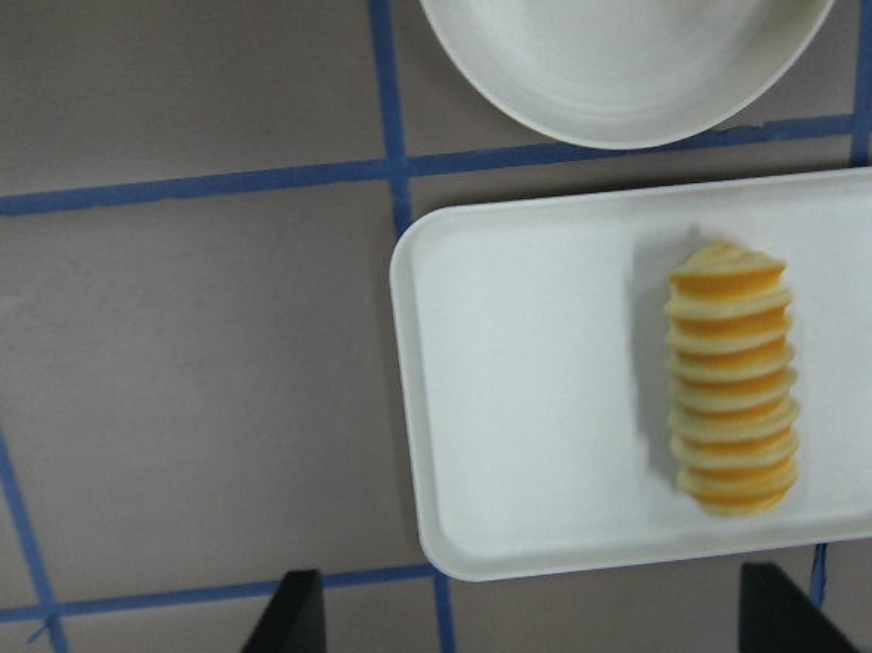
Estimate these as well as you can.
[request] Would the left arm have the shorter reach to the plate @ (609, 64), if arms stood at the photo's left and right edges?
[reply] no
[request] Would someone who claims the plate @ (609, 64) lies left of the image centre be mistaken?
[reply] yes
